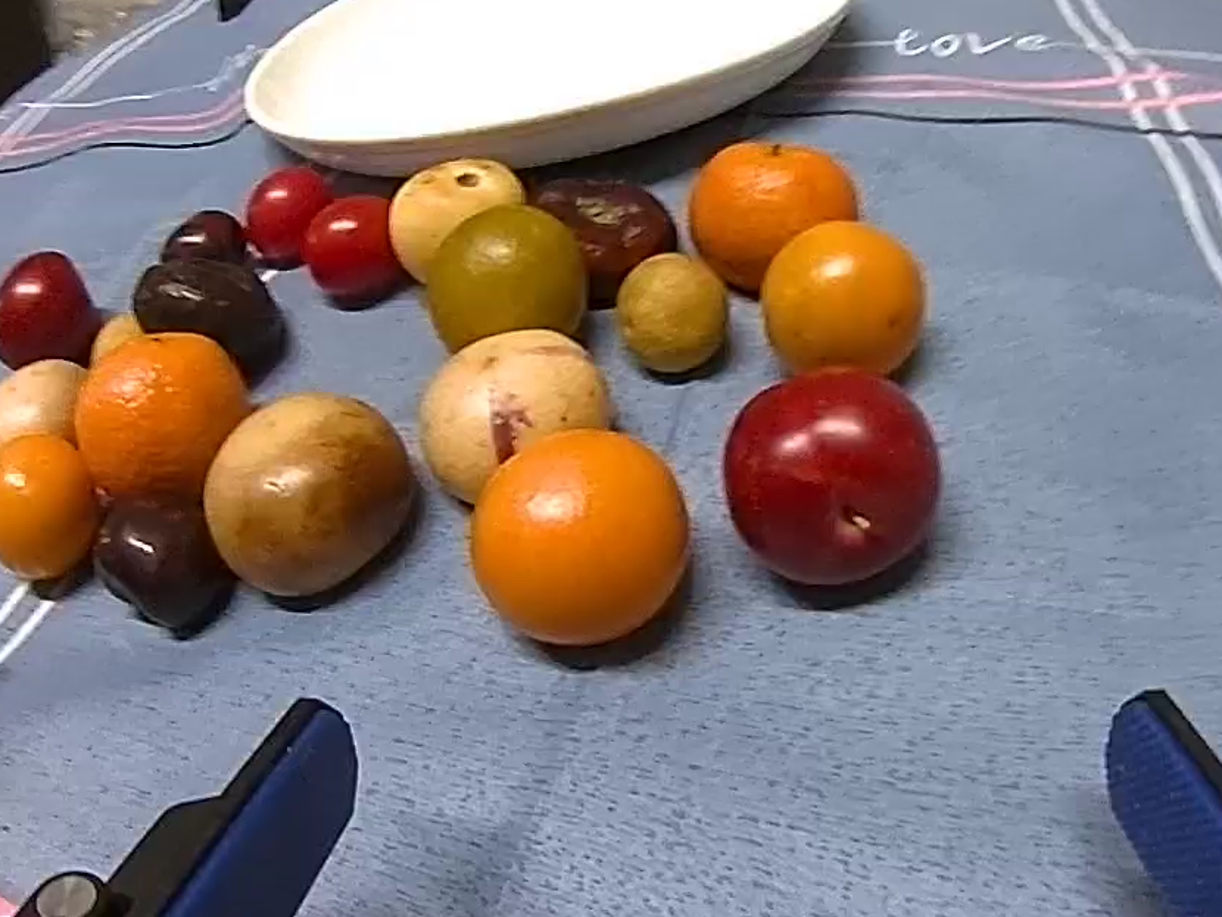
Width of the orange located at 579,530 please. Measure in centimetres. 3.7 centimeters
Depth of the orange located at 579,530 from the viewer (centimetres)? 14.3 centimeters
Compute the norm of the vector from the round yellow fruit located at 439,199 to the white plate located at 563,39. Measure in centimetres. 18.5 centimeters
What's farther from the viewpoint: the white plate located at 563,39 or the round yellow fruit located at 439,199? the white plate
